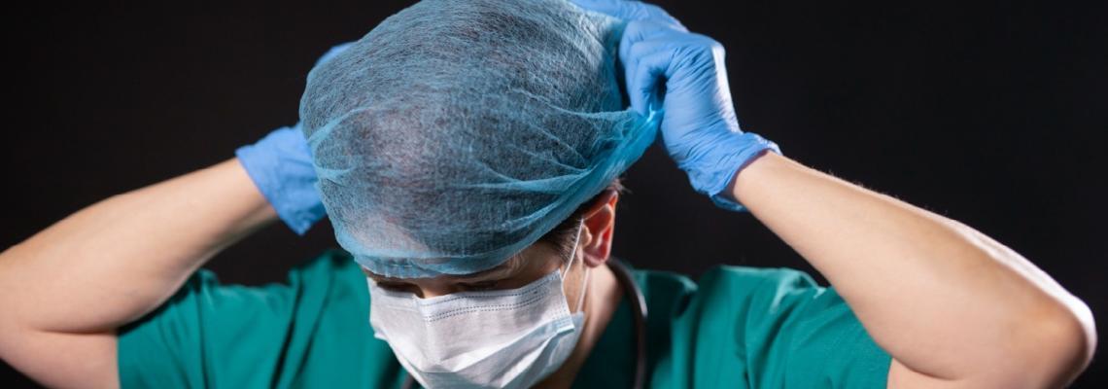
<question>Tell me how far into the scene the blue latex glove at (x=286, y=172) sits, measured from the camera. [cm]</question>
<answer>130</answer>
